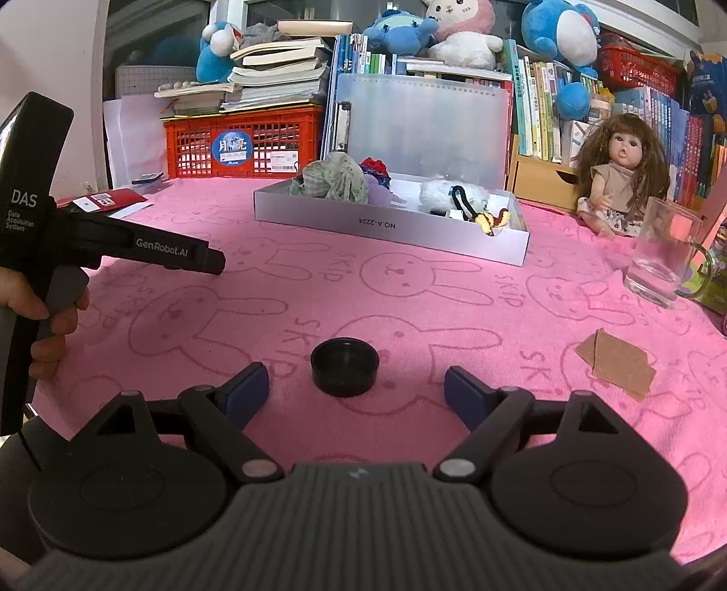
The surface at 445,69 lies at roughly 52.1 centimetres from the camera.
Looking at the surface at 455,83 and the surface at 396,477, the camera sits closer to the surface at 396,477.
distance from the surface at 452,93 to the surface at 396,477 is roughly 62.6 centimetres
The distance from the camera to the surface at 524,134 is 56.6 centimetres.
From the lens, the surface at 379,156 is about 58.6 centimetres away.
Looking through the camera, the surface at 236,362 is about 17.1 centimetres away.
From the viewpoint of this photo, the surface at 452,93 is 52.0 centimetres away.
